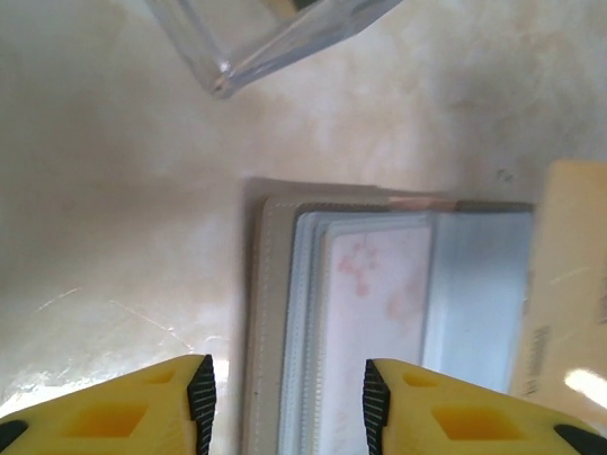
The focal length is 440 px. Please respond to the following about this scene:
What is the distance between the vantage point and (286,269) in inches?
5.67

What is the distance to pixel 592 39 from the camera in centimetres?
26.2

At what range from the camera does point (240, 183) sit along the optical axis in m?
0.140

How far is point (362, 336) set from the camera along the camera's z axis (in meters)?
0.165

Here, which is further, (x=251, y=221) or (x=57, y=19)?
(x=251, y=221)

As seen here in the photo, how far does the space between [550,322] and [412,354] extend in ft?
0.178

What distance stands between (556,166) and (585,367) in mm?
67

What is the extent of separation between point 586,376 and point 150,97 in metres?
0.162

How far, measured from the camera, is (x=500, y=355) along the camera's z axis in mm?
223

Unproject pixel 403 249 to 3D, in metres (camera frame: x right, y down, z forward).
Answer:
(0.038, 0.008, 0.171)

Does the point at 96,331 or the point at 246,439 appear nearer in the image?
the point at 96,331

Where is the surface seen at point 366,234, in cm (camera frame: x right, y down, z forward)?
(2.2, 0.3, 15.9)

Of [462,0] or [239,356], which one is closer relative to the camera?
[239,356]

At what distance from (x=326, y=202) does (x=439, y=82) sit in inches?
3.08

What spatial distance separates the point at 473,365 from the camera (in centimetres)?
21.1

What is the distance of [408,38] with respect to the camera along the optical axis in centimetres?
17.4

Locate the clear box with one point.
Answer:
(294, 37)

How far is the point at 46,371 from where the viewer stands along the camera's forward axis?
0.374 feet
